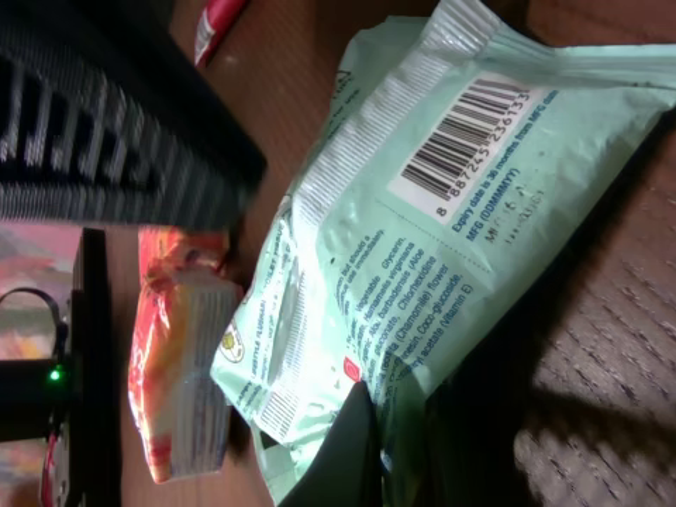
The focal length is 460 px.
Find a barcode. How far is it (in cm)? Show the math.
Position in the image: (448, 161)
Edge pixels: (416, 206), (508, 78)
Size in pixels = √((508 - 416)² + (206 - 78)²) = 158 px
Real size ≈ 2.7 cm
Distance from the camera = focal length · real size / size in pixels = 460 · 2.7 / 158 = 7.9 cm
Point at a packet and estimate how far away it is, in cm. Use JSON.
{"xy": [489, 126], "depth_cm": 7.4}
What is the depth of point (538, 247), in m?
0.069
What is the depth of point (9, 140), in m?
0.094
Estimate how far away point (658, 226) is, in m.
0.070
